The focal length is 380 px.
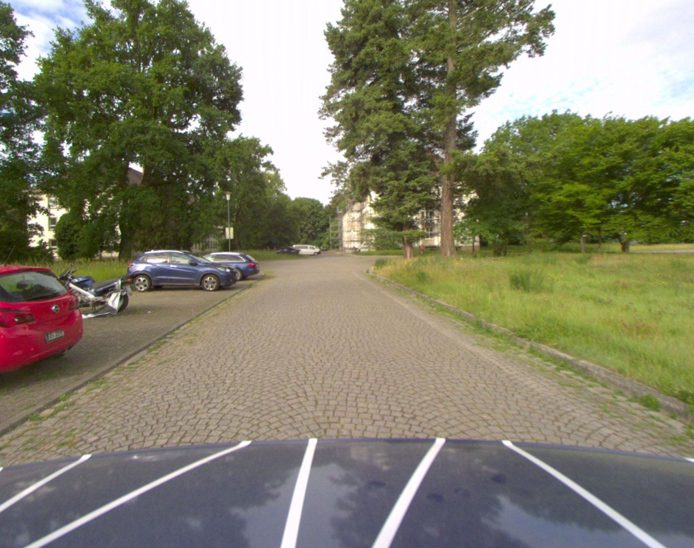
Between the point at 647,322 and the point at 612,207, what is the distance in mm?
33358

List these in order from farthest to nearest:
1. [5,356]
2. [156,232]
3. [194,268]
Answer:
[156,232] → [194,268] → [5,356]

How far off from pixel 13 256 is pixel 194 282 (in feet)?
85.1

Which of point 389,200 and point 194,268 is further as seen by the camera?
point 389,200

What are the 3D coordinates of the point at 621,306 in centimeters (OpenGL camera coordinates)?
(608, -71, -915)

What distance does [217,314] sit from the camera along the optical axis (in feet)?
33.4

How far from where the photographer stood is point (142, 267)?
13704mm

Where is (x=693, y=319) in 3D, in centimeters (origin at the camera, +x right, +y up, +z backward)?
(643, -83, -780)

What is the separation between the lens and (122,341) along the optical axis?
7.07 m

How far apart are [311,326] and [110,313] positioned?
16.3 feet

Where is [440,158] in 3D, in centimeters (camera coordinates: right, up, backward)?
(686, 872, -2872)

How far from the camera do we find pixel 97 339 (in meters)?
7.15

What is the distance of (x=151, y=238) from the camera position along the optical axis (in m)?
48.7

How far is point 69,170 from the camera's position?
21.6 metres

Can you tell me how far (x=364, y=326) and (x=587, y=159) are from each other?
32.9 meters

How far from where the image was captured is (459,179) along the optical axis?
22.8 meters

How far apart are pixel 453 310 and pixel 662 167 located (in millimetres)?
29976

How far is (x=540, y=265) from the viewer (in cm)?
1677

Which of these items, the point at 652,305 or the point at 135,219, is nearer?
the point at 652,305

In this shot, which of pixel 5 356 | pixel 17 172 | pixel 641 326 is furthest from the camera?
pixel 17 172

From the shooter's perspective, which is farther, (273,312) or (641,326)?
(273,312)

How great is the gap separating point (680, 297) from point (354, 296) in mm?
8231

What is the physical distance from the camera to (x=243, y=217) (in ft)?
217
